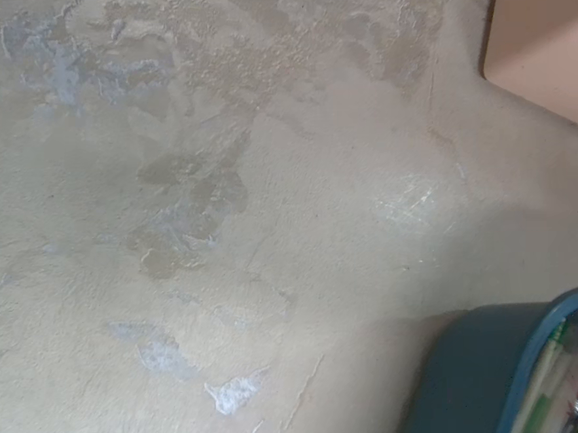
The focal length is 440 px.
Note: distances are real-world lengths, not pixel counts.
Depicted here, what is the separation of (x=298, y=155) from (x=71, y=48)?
0.107m

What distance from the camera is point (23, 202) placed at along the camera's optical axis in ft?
0.560

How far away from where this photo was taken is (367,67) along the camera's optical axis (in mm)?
235

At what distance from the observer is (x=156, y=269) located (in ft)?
0.606

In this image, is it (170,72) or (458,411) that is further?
(170,72)

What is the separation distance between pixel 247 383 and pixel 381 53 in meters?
0.169

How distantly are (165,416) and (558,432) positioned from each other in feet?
0.623

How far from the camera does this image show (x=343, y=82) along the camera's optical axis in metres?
0.229

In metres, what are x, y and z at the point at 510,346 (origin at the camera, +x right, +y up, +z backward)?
(0.082, -0.047, -0.168)

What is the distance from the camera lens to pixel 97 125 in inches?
7.29

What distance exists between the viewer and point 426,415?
19.6 centimetres

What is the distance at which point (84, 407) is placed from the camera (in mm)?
167

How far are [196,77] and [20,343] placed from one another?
0.424ft

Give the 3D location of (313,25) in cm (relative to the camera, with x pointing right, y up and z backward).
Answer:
(1.1, 8.7, -22.7)

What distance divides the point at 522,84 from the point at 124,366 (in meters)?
0.237

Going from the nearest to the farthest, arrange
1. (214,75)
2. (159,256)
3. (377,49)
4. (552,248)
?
(159,256)
(214,75)
(377,49)
(552,248)

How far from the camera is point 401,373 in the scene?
0.217 metres

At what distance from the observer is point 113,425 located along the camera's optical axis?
16.9 cm

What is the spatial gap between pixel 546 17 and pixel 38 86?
226mm

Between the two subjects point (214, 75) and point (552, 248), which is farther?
point (552, 248)

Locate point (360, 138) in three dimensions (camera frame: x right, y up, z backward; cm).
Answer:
(3.4, 3.5, -22.8)

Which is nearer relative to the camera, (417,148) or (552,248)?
(417,148)

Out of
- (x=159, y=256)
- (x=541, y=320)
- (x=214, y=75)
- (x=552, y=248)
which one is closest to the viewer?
(x=541, y=320)
